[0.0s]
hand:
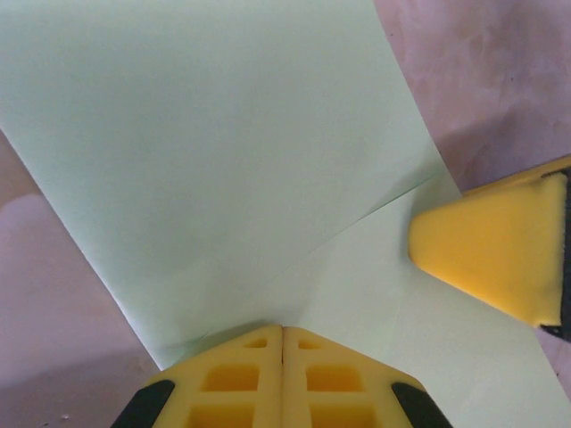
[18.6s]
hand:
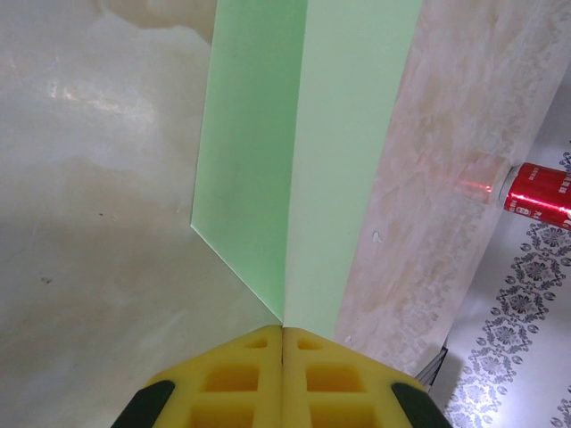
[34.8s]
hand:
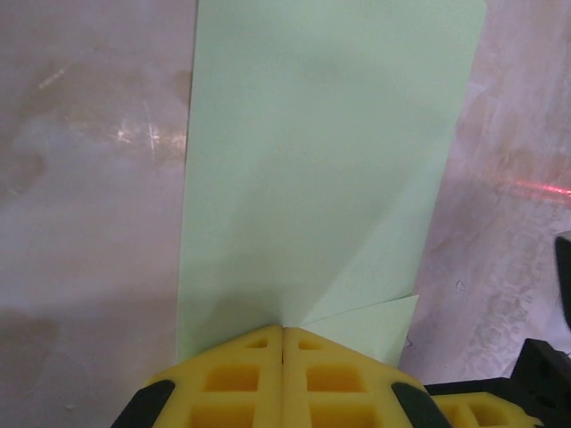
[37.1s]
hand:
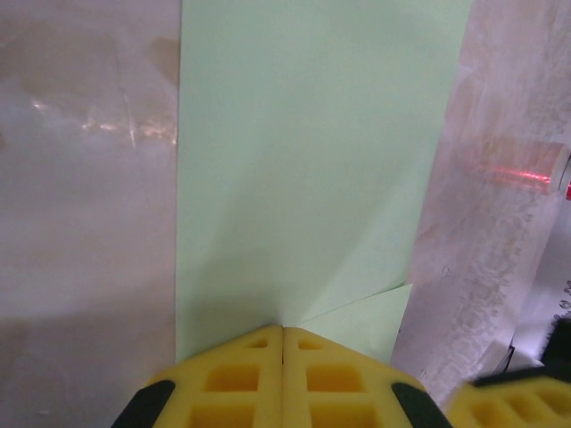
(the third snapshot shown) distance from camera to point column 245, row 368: 7.2 centimetres
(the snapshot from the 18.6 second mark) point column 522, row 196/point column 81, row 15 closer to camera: point column 81, row 15
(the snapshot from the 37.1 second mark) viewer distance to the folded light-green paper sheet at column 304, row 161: 8.2 centimetres
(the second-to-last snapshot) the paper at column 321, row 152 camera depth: 8.6 centimetres
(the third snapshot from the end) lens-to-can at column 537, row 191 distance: 42.0 centimetres
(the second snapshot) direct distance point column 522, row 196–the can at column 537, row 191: 1.6 centimetres
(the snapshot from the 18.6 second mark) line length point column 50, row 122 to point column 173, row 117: 2.6 centimetres
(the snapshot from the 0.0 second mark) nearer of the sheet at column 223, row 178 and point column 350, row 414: point column 350, row 414
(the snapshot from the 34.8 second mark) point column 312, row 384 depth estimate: 7.3 centimetres
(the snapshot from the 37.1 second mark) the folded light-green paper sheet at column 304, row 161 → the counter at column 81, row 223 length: 4.8 centimetres
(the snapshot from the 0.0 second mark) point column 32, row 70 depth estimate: 6.4 centimetres
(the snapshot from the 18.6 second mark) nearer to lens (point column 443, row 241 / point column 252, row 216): point column 252, row 216
